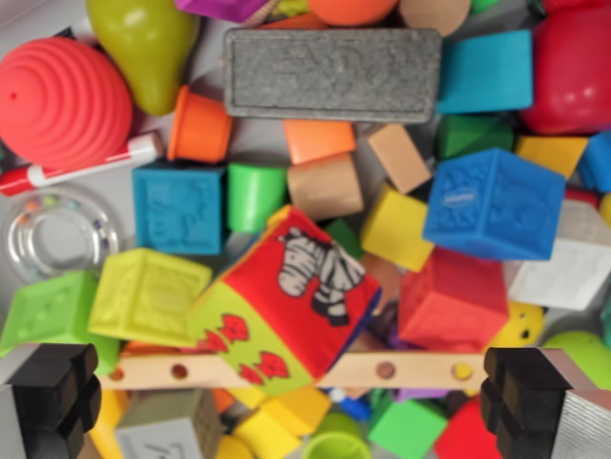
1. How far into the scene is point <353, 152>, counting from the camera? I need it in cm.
Around 35.4 centimetres
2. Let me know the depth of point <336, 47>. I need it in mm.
Around 275 millimetres
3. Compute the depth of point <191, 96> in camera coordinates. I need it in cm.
Around 31.6 centimetres
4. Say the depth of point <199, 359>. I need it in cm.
Around 35.3 centimetres
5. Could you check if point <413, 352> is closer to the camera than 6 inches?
No
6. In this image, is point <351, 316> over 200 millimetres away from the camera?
Yes
